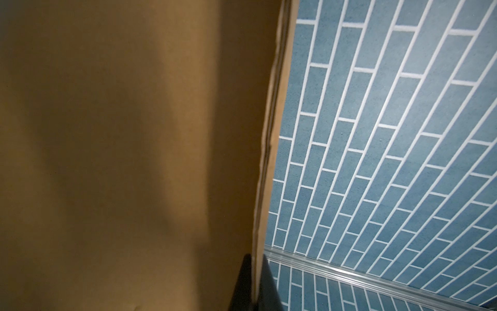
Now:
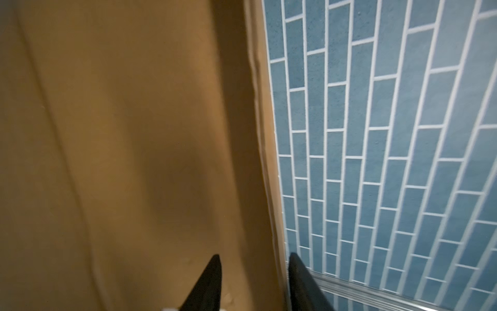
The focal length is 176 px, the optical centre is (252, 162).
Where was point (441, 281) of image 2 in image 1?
[362, 252]
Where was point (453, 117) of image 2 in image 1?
[406, 121]
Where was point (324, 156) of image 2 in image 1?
[292, 139]
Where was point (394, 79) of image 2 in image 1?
[370, 74]
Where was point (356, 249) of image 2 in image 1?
[304, 226]
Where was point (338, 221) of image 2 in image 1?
[294, 201]
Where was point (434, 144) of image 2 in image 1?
[386, 142]
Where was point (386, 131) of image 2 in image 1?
[352, 124]
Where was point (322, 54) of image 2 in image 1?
[311, 26]
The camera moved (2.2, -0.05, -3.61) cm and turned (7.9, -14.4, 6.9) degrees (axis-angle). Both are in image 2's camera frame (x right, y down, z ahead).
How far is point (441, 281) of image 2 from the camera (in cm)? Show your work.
In image 1: (362, 252)
Lens distortion: small, but non-square pixels can throw off triangulation
Depth by eye ~ 45.0 cm
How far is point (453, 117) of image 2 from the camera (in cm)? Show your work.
In image 1: (406, 121)
Lens distortion: small
With the camera's turn undone = (406, 121) rotated by (-7.9, 14.4, -6.9) degrees = (493, 111)
Parallax in x = 493 - 453 = 40 px
Pixels from centre = 493 - 252 = 241 px
Depth = (focal length * move right - pixels from centre * move ahead) / parallax = (176 * 2.2 - 241 * (-3.61)) / 40 = (387.2 - (-870.01)) / 40 = 1257.21 / 40 = 31.4 cm
